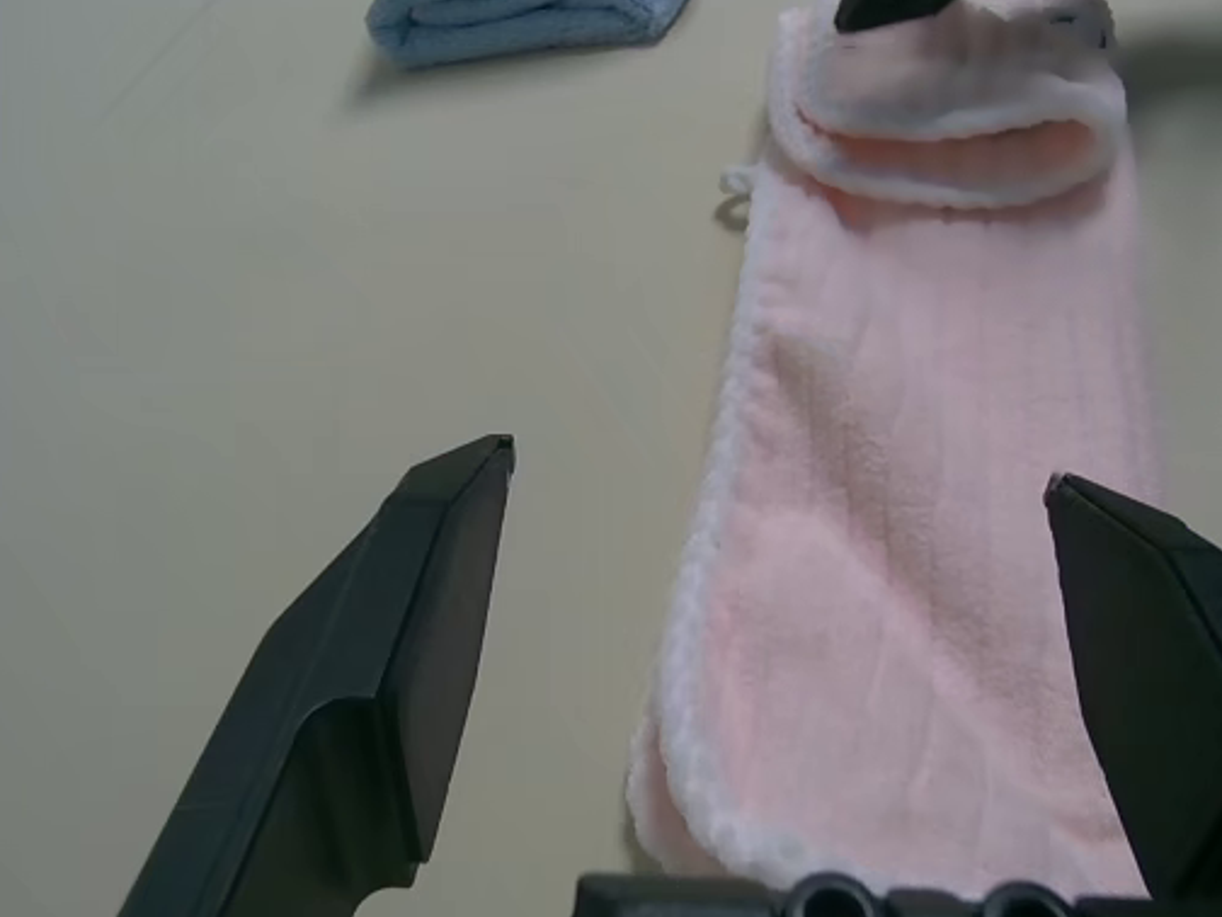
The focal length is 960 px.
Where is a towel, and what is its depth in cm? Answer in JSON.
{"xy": [864, 699], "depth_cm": 20.3}
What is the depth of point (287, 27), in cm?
55.6
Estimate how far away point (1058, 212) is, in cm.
29.2
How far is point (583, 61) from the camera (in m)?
0.451
